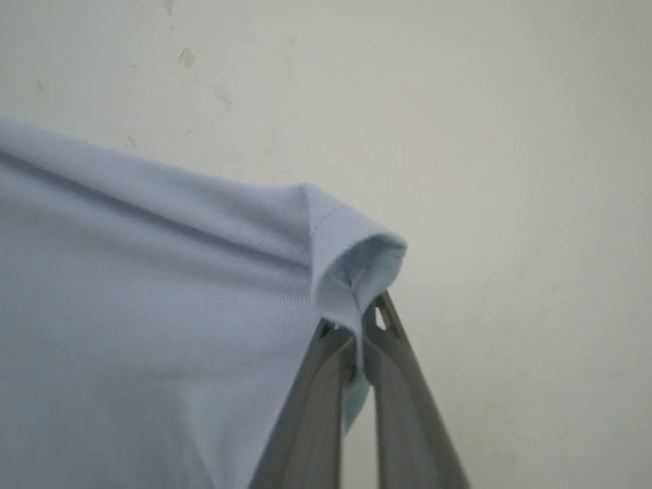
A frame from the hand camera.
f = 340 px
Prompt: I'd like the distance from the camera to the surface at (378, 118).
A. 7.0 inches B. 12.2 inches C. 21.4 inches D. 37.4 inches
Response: B

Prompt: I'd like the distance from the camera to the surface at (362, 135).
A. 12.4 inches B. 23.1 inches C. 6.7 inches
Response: A

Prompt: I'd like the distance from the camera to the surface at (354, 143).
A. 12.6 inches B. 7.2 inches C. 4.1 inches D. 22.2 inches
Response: A

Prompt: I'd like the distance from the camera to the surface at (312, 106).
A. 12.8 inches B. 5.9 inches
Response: A

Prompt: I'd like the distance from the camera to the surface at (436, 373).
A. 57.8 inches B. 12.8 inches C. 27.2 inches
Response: B

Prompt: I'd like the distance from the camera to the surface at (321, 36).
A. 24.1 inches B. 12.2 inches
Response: B

